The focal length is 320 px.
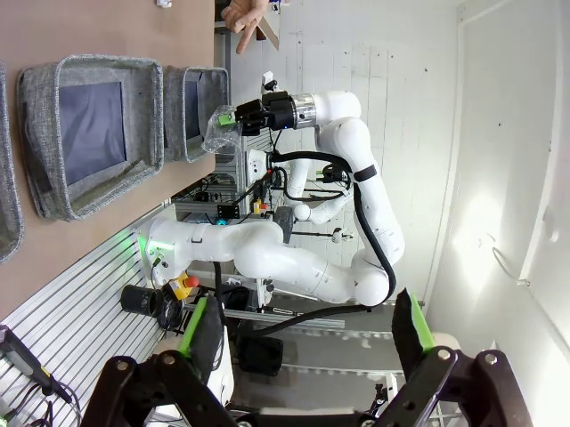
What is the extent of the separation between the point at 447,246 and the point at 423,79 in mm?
1899

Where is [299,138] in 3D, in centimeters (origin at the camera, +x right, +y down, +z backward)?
(13.0, -88.9, -352.0)

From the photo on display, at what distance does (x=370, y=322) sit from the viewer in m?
3.85

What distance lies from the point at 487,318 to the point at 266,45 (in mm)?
3536

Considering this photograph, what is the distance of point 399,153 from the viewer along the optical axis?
11.207ft

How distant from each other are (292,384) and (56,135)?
11.018 feet

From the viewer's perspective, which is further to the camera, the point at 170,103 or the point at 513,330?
the point at 513,330

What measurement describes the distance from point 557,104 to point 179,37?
2.08 meters

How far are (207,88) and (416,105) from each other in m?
2.96

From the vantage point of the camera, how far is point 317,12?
3040 mm

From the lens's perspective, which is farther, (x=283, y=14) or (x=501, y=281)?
(x=283, y=14)

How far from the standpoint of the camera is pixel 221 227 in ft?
3.09

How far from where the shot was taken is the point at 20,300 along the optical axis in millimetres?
332

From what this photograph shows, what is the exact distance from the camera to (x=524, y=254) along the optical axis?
185.6 centimetres

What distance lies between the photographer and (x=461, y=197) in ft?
10.12

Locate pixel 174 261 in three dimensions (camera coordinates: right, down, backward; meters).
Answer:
(-0.344, 0.132, -0.933)

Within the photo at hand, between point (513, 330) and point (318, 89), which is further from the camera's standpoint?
point (318, 89)

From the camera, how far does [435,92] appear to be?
309.2cm

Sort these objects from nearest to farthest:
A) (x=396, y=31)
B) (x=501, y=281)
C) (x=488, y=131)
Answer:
(x=501, y=281) → (x=488, y=131) → (x=396, y=31)

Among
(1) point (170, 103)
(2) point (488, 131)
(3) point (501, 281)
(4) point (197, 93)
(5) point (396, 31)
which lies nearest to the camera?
(1) point (170, 103)

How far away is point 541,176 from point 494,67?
45.51 inches

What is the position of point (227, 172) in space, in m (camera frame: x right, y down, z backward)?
(-0.383, -0.294, -2.017)

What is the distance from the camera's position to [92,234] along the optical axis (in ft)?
1.65
